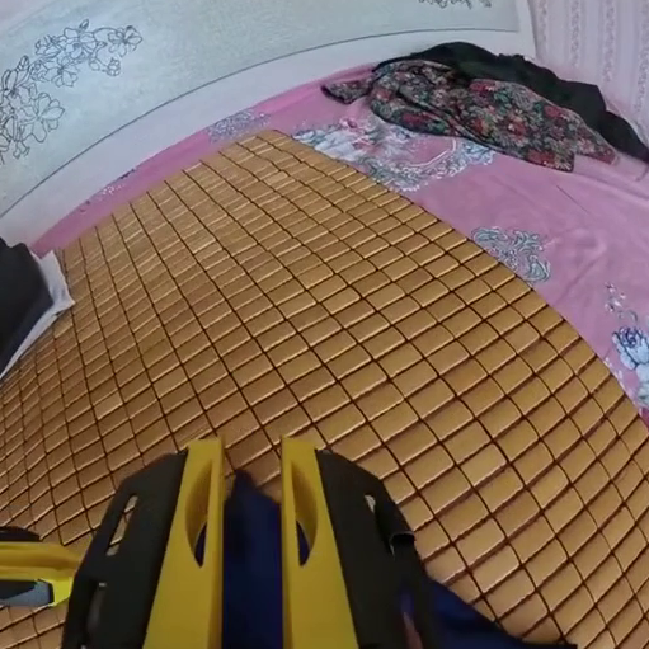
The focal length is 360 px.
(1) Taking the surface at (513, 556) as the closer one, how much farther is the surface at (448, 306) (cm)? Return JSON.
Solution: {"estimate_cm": 15.3}
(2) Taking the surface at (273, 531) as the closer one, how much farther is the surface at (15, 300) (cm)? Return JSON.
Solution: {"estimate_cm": 14.1}
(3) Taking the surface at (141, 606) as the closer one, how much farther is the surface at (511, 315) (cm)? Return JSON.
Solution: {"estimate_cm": 32.0}
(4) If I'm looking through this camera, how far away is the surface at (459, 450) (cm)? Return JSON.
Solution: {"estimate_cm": 28.4}
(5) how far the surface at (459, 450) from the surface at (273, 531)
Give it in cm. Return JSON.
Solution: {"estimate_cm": 17.1}
